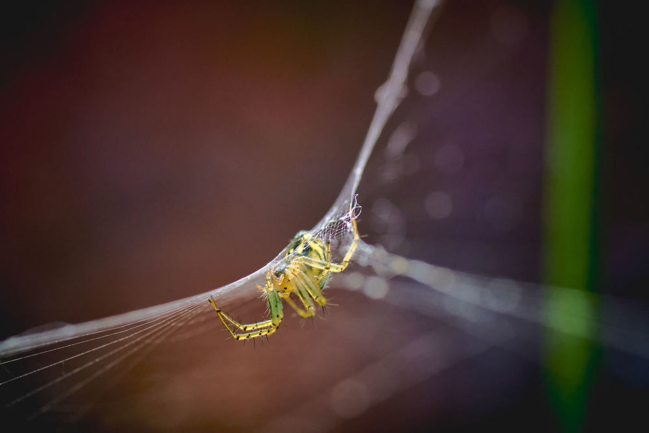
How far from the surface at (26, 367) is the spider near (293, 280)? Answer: about 26 millimeters
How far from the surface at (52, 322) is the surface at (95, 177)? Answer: about 14 millimeters
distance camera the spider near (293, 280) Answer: about 27 millimeters
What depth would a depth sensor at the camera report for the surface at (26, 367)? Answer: about 35 millimeters
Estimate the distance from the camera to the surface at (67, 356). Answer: about 37 millimeters
